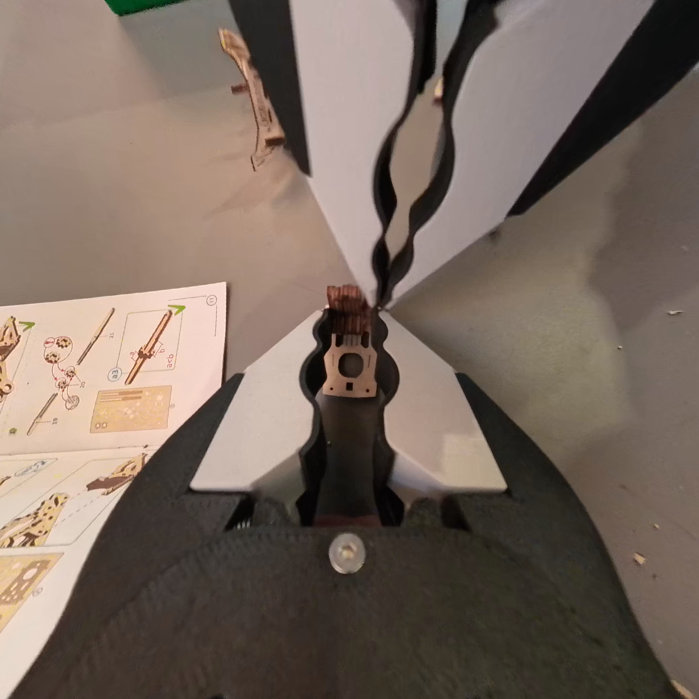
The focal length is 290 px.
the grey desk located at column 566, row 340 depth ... 14 cm
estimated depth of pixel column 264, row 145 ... 17 cm
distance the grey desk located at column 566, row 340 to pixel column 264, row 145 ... 19 cm
